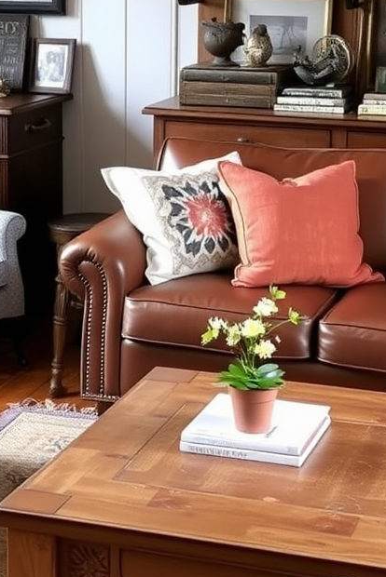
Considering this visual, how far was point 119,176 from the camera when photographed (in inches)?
161

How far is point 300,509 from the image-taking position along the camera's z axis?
2.56 metres

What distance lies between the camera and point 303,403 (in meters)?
3.10

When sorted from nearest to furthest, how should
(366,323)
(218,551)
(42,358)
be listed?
(218,551)
(366,323)
(42,358)

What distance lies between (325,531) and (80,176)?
9.99 feet

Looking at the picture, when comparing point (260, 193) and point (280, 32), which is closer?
point (260, 193)

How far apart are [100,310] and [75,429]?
1.33ft

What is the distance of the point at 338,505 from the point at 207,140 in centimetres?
229

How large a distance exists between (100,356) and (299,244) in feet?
2.27

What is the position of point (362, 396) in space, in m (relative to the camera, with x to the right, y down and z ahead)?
(0.40, 0.26, 3.20)

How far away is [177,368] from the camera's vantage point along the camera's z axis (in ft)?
12.5

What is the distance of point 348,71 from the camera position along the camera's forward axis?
15.5ft

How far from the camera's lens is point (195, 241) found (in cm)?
401

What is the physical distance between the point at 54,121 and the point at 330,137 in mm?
1203

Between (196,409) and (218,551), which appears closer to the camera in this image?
(218,551)

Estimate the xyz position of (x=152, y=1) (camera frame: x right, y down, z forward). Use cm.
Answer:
(-16, -112, 501)

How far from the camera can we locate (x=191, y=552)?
8.01 feet

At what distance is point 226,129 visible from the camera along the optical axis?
463cm

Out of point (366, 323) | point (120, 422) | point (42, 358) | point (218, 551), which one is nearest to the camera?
point (218, 551)

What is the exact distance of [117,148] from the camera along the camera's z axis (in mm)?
5224

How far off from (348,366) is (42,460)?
93cm

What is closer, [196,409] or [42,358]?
[196,409]

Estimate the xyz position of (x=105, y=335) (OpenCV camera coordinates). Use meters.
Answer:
(-0.26, 0.14, 3.97)
